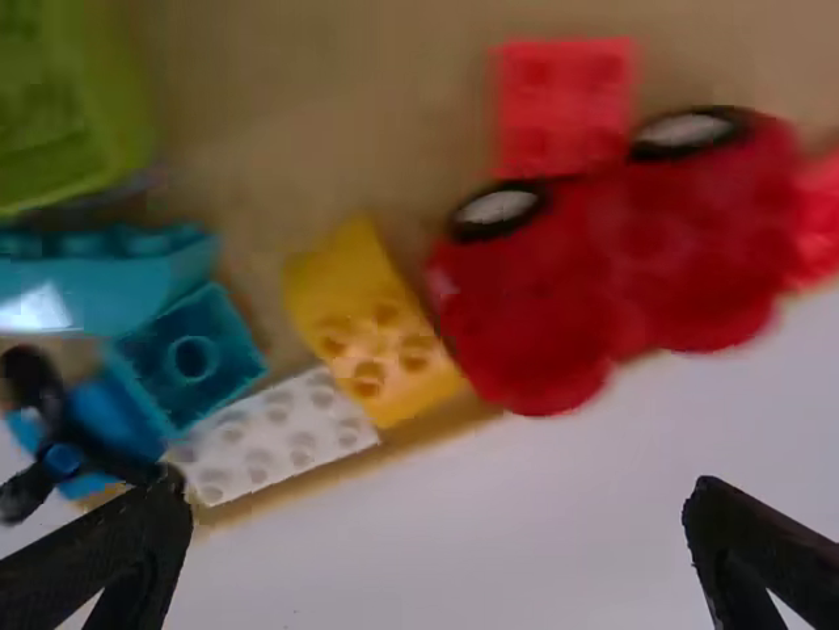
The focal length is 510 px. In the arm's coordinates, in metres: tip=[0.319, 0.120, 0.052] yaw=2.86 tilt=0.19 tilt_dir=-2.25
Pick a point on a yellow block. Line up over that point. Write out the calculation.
Yellow block: pixel (371, 322)
Going straight down, the gripper lands at: (417, 378)
Error right in the picture: about -0.013 m
Error up in the picture: about 0.018 m
Picture right, in the arm's axes = (cos(yaw), sin(yaw)) = (cos(2.86), sin(2.86)) = (-0.961, 0.278)
Picture up, in the arm's axes = (-sin(yaw), cos(yaw)) = (-0.278, -0.961)
Move = error right * picture right + error up * picture up = -0.013 * (-0.961, 0.278) + 0.018 * (-0.278, -0.961) = (0.007, -0.021) m
Goal = tip + move = (0.319, 0.120) + (0.007, -0.021) = (0.326, 0.099) m
Distance to move = sqrt(0.007^2 + (-0.021)^2) = 0.022 m
Lined up to begin with (within 0.02 m)? 0.022 >= 0.02, so no
